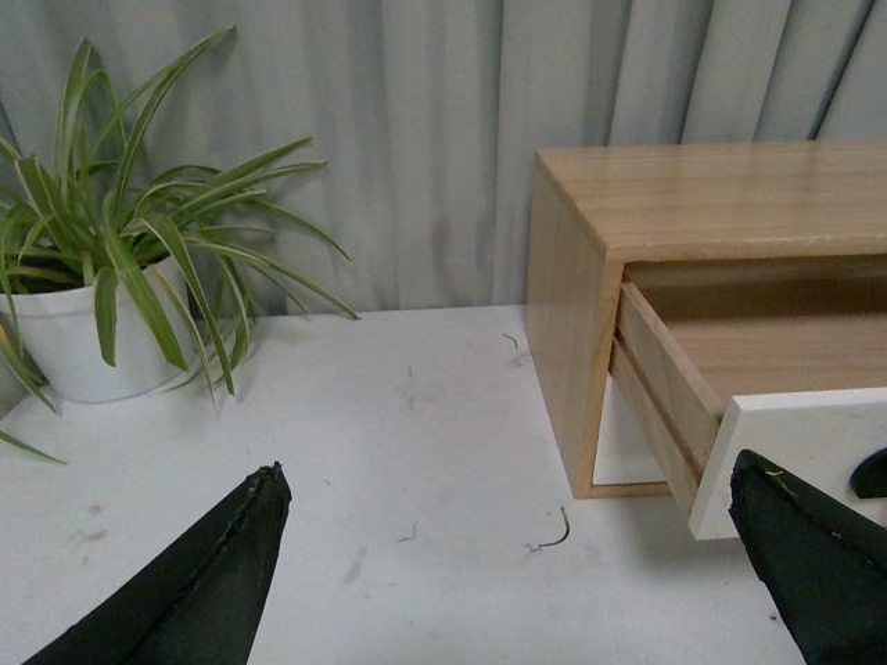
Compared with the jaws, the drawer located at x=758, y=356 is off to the right.
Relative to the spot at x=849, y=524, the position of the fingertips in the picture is higher.
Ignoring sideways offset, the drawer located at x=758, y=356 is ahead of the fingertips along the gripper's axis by 9 inches.
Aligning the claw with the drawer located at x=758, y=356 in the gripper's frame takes 8 inches right and 5 inches down.
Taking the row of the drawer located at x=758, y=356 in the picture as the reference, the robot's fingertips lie below it.
